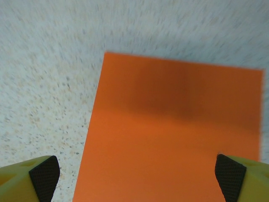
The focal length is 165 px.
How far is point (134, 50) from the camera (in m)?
0.21
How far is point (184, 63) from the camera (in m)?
0.20
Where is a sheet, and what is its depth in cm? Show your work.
Location: (176, 134)
Endpoints: (89, 127), (259, 146)
Apparent size = sqrt((259 - 89)^2 + (146 - 127)^2) = 171 px
True size: about 18.9 cm
Depth = focal length * true size / apparent size = 165 * 18.9 / 171 = 18.2 cm
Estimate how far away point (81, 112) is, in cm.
20.3
